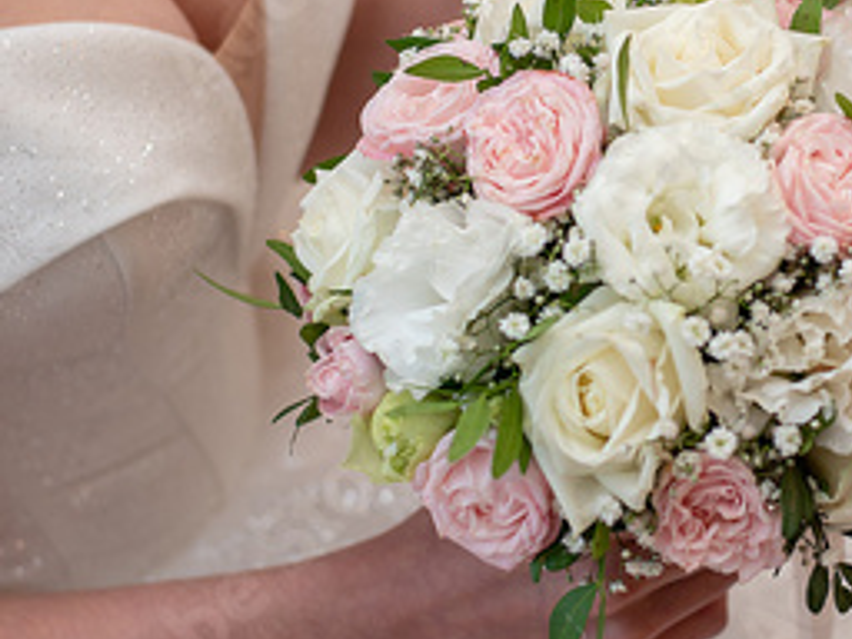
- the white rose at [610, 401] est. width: 7.1 cm
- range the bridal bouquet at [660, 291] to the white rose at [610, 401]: 3.8 cm
